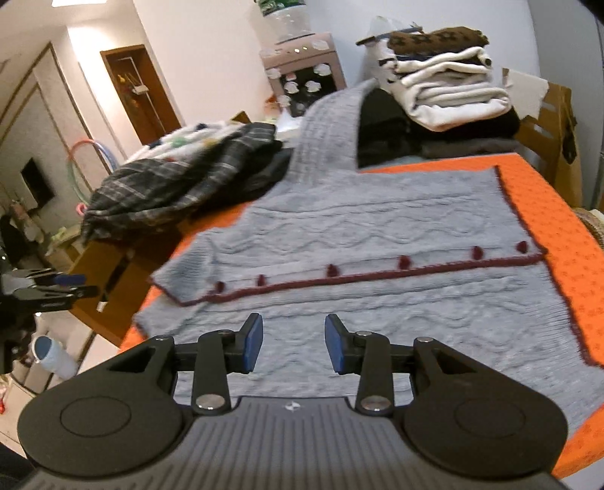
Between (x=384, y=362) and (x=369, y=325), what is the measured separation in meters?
0.230

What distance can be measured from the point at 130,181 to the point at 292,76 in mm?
703

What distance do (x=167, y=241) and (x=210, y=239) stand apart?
0.371m

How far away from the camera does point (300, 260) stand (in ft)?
1.327

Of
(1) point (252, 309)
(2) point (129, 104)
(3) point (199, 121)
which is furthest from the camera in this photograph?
(2) point (129, 104)

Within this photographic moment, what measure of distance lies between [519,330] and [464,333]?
0.212 ft

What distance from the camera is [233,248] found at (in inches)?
18.05

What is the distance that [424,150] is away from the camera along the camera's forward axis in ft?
1.809

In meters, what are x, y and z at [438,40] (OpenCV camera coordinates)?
(0.298, -0.448, 0.404)

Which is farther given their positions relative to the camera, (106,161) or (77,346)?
(106,161)

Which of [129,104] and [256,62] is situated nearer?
[256,62]

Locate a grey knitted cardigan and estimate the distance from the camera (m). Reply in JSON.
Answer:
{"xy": [378, 234], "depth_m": 0.401}

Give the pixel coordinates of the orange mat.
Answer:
[547,226]

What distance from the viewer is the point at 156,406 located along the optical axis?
5.1 cm

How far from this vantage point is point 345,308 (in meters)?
0.322

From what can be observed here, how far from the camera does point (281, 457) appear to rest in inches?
1.63

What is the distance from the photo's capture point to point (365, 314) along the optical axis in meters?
0.306

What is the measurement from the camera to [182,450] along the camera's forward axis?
0.040m

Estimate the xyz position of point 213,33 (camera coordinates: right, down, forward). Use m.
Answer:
(-0.378, -1.009, 0.949)
